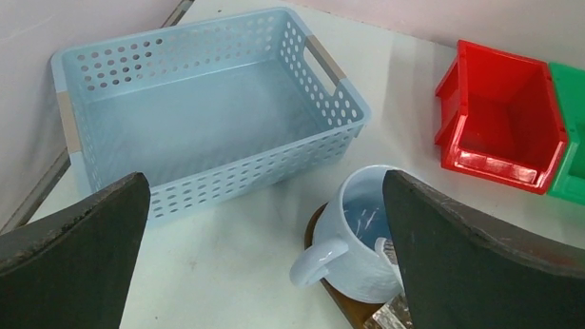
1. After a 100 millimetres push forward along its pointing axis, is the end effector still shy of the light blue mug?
no
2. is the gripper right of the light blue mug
no
